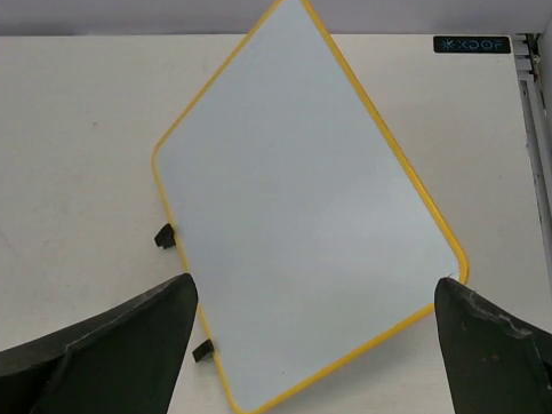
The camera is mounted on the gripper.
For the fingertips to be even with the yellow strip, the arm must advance 0.203 m.
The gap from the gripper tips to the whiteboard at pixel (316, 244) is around 0.249 m.
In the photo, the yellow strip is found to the right of the gripper.
